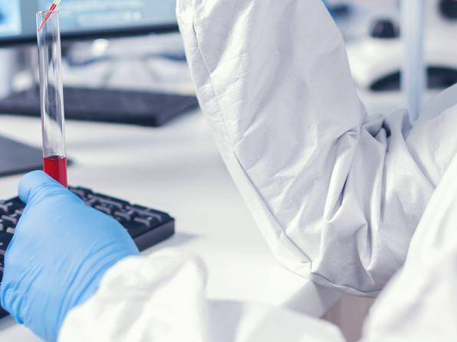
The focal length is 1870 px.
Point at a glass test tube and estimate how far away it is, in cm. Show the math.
Pixel: (51, 97)
Endpoints: (47, 10), (60, 183)
Size in pixels = sqrt((60 - 47)^2 + (183 - 10)^2) = 173 px
Actual size ≈ 13.6 cm
Depth = focal length * actual size / size in pixels = 1870 * 13.6 / 173 = 147.0 cm
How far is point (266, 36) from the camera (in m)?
1.456
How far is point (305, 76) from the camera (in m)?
1.470
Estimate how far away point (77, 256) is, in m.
1.253
